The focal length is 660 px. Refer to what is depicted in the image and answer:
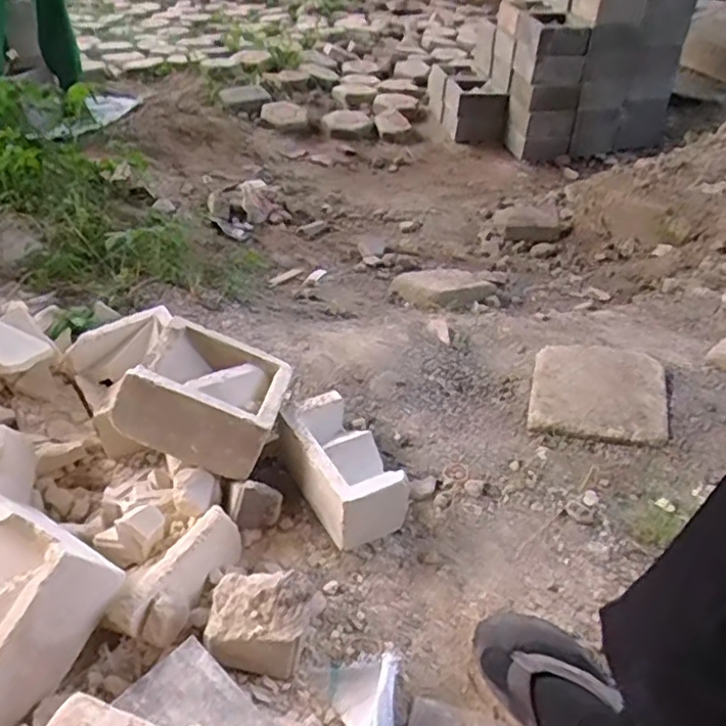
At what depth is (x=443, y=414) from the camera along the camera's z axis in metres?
1.07

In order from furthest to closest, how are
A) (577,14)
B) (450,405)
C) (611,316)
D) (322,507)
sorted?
(577,14), (611,316), (450,405), (322,507)

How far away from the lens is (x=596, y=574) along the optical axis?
2.731ft

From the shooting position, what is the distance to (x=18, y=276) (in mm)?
1354

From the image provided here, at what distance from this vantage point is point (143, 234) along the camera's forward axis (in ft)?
4.63

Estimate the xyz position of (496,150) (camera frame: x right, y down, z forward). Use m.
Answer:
(0.518, -0.823, 2.543)

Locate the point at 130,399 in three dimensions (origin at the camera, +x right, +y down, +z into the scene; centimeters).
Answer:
(-30.0, 4.7, 84.6)

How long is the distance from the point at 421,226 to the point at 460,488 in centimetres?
135.9

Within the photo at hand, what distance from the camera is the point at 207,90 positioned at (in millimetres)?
2702

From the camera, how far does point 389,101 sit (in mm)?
2735

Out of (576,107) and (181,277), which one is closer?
(181,277)

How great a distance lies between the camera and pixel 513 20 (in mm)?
2266

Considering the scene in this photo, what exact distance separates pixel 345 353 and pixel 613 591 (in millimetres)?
574

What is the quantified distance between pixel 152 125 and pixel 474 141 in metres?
1.24

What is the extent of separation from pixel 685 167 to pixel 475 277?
0.67 metres

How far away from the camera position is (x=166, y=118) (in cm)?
253.1

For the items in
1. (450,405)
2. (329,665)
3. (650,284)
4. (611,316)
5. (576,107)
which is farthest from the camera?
(576,107)

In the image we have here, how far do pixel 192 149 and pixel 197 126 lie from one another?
0.622ft

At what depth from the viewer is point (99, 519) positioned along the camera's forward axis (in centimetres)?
86.4

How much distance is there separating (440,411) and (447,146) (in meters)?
1.72

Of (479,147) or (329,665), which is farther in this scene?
(479,147)

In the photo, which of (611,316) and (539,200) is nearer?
(611,316)

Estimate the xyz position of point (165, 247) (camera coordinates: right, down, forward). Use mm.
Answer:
(-428, -249, 1420)
